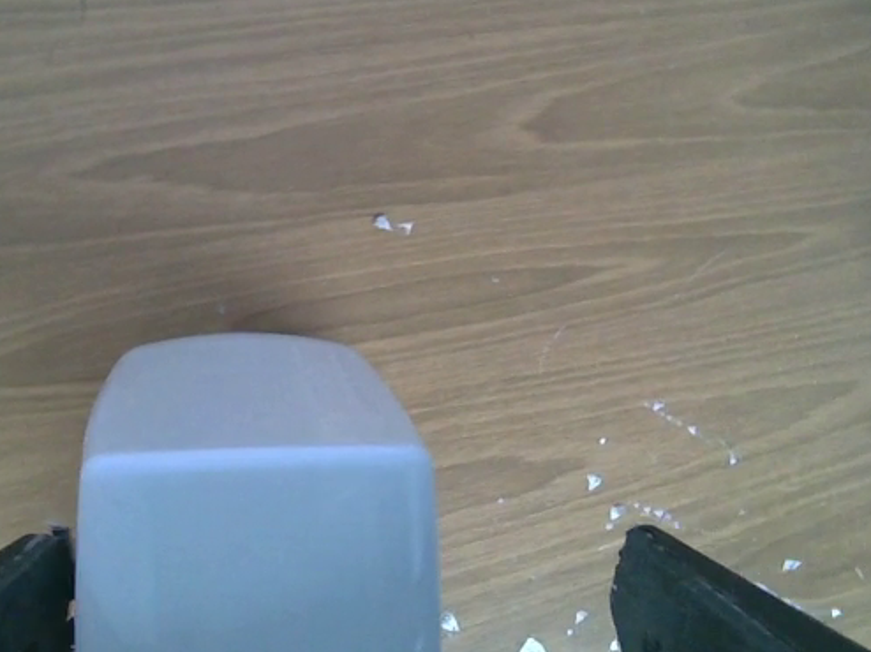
**In the wrist view, how should the gripper be shifted to sit in line with the metronome @ (258, 529) in cm? Number only. Positive means right and down.**
[-0.9, -1.9]

